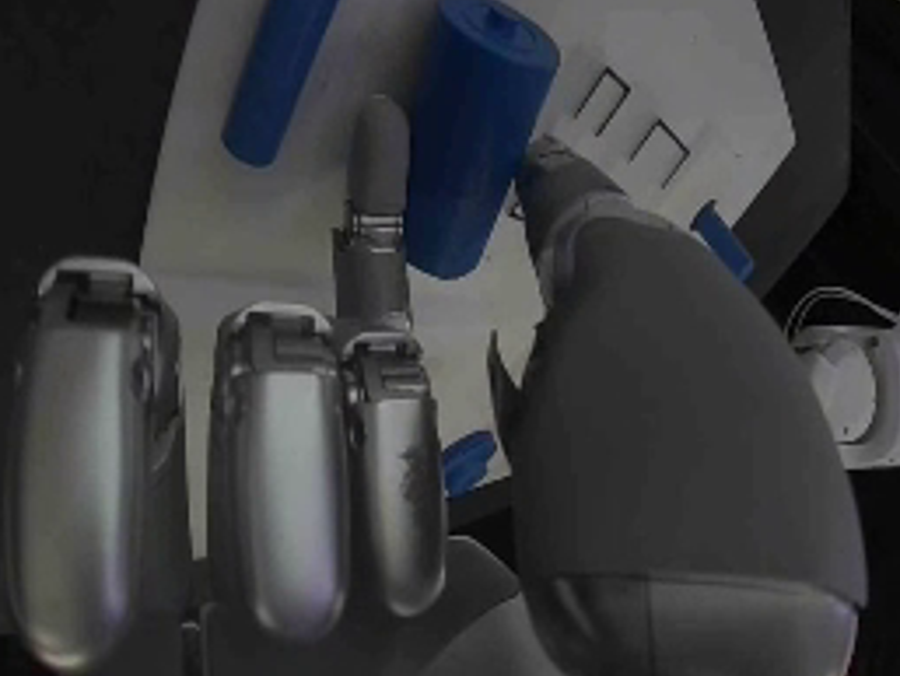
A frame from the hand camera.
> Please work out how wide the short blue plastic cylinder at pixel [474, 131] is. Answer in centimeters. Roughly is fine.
3 centimeters
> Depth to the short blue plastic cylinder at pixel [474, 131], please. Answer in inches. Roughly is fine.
4 inches
